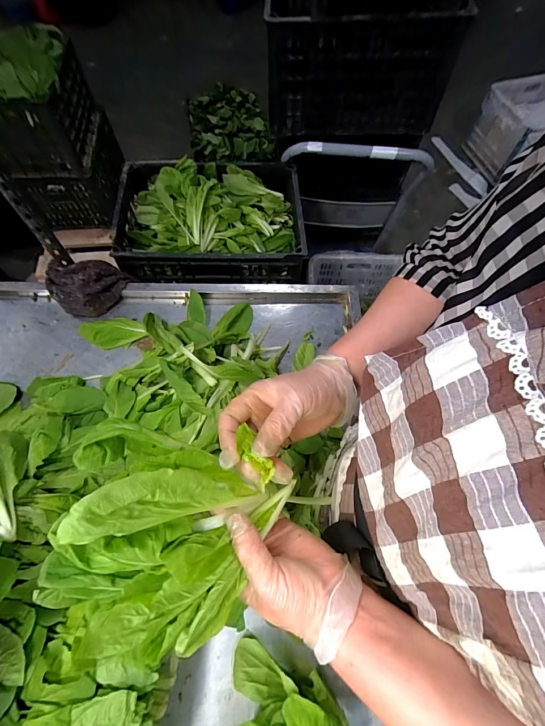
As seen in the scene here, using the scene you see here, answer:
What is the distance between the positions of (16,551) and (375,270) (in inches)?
50.39

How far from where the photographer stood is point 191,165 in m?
0.86

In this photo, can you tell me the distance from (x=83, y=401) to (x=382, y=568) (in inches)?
18.77

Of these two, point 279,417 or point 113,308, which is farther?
point 113,308

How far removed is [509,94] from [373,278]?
1050 mm

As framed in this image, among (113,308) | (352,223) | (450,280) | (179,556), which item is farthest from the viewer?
(352,223)

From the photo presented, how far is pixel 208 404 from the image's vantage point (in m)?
0.48

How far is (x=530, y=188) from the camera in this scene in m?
0.20

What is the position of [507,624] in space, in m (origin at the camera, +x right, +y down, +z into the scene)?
(0.122, 0.136, 0.174)

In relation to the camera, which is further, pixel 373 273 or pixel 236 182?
pixel 373 273

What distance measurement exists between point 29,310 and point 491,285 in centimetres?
70.3

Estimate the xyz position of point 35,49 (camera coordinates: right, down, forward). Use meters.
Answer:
(-0.741, -0.980, 1.046)

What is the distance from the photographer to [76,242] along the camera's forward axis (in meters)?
1.47

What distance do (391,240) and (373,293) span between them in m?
0.31

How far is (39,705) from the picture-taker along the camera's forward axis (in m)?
0.31

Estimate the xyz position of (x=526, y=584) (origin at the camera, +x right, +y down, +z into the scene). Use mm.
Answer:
(124, 108, 164)

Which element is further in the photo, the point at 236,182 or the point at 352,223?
the point at 352,223

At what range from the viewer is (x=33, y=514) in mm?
424

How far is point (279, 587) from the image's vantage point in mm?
264

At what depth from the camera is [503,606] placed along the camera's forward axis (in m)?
0.18

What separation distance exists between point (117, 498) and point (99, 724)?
251 mm

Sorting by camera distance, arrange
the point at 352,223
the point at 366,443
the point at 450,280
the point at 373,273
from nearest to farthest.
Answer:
the point at 366,443 → the point at 450,280 → the point at 352,223 → the point at 373,273

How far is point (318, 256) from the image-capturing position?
1235mm
